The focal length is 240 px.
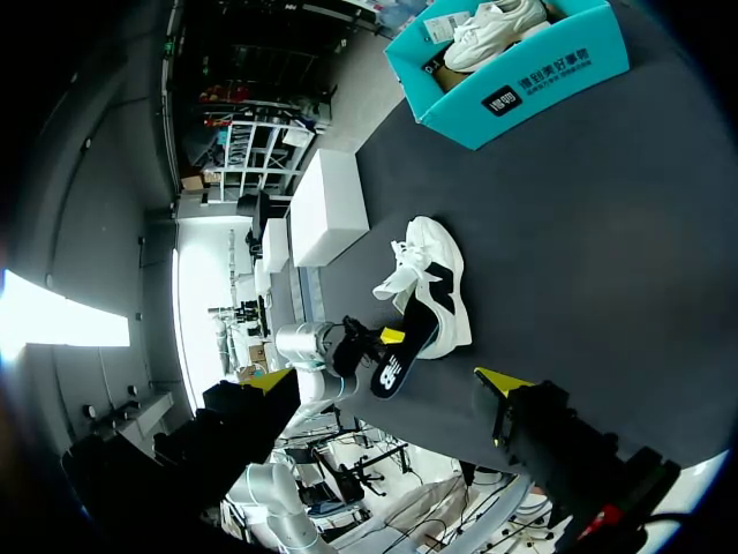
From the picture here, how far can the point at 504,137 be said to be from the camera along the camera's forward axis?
349 millimetres

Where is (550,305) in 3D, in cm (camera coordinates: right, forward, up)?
(26.3, 32.3, -3.4)

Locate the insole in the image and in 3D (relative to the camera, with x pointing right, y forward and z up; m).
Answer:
(394, 359), at (0.015, 0.401, -0.129)

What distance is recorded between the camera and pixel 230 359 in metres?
1.395

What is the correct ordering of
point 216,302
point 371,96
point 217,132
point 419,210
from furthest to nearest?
point 216,302 > point 217,132 > point 371,96 > point 419,210

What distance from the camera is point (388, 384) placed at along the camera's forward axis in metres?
0.367

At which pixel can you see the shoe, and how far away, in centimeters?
(444, 278), 45.1 centimeters

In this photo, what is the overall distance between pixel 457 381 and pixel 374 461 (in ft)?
5.862

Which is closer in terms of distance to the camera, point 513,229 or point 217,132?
point 513,229

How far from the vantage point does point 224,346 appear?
1.401m

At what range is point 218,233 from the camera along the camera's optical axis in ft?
13.063

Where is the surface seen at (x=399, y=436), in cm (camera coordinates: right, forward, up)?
(4.3, 68.1, -50.0)

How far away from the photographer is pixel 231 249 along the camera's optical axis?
3480 mm

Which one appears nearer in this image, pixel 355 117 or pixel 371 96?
pixel 371 96

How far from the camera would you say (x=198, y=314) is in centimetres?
359.9

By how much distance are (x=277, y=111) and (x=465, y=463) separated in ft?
13.394

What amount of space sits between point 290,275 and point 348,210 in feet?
3.509

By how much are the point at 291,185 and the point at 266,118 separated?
1.798 metres

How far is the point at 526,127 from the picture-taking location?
30.8 centimetres
